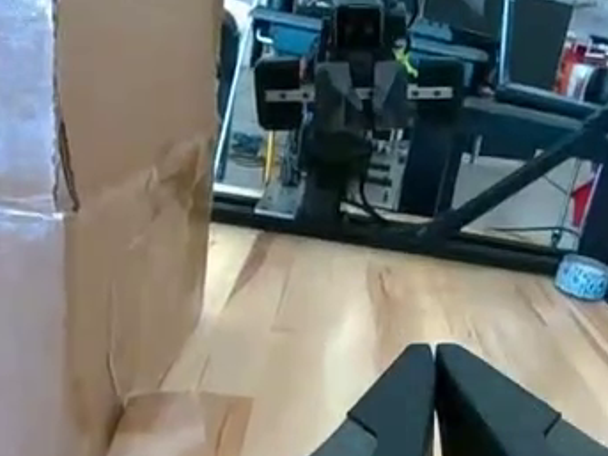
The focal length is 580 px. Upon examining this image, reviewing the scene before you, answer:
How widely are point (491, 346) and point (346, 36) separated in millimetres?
314

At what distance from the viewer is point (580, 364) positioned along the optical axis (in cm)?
49.6

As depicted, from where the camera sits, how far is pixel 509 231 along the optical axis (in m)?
0.903

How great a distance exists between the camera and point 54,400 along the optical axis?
221 millimetres

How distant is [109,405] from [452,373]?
0.775ft

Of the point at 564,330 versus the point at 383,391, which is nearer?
the point at 383,391

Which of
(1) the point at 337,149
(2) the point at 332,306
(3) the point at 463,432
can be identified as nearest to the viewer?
(3) the point at 463,432

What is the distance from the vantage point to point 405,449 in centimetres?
6.2

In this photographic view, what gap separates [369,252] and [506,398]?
2.049 feet

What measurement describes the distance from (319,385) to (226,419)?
77 mm

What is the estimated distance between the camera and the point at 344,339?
0.483 meters

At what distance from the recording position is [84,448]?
257 millimetres

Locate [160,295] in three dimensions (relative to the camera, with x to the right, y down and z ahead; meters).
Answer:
(-0.083, 0.040, 0.350)

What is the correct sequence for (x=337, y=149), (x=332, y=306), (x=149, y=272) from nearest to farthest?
(x=149, y=272) → (x=332, y=306) → (x=337, y=149)

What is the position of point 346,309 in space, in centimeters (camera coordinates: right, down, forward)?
(4.1, 7.7, 53.7)

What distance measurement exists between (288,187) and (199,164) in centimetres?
33.4

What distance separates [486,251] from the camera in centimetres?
76.1

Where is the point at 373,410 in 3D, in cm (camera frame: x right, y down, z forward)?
(0.9, 2.4, 7.4)

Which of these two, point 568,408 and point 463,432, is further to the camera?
point 568,408

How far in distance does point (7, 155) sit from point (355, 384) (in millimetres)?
295

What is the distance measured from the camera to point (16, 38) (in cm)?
18.2

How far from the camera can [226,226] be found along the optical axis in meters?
0.714

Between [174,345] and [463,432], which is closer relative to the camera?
[463,432]
